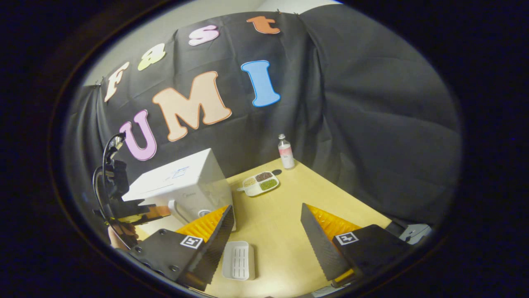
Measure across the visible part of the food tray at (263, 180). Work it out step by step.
True span ~ 17.8 cm
Edges: (239, 191), (276, 177)
Span in pixels = sqrt((276 - 239)**2 + (191 - 177)**2) = 40 px
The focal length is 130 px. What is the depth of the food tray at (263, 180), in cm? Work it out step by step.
Distance = focal length * true span / span in pixels = 130 * 17.8 / 40 = 57.9 cm
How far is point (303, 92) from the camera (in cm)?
67.4
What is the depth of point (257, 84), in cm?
59.8
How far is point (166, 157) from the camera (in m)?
0.577
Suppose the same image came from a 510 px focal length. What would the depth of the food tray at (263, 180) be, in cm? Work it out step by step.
Distance = focal length * true span / span in pixels = 510 * 17.8 / 40 = 226.9 cm
